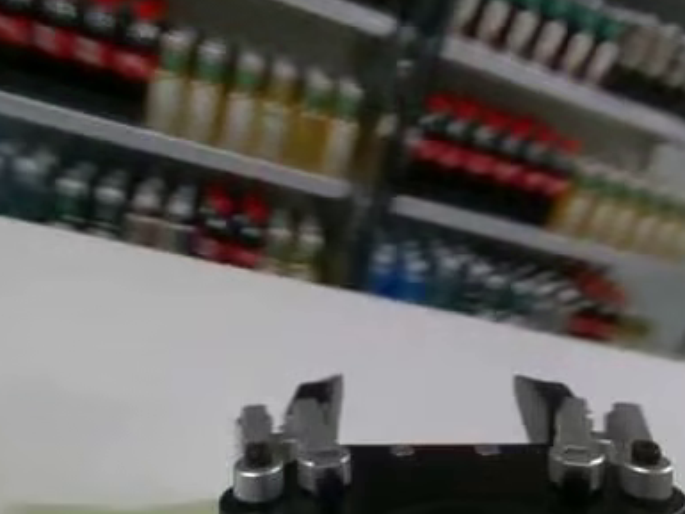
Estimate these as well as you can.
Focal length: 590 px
What distance separates the spot at column 408, row 361 from the camera? Answer in a sentence. The camera sees the spot at column 408, row 361 at a depth of 0.51 m.
Estimate how far from the lens the spot at column 308, row 376 is. Answer in a sentence. Measured from the camera, the spot at column 308, row 376 is 0.45 m away.
Find the distance between the spot at column 374, row 29 and the camera. Answer in a sentence. Seen from the camera, the spot at column 374, row 29 lies at a depth of 1.22 m.
How distant is the spot at column 75, row 50 from the spot at column 648, row 267? Answer in a sentence. The actual distance between the spot at column 648, row 267 and the spot at column 75, row 50 is close to 1.43 m.
Quick one: the spot at column 75, row 50 nearer the lens than the spot at column 408, row 260? True or false? true
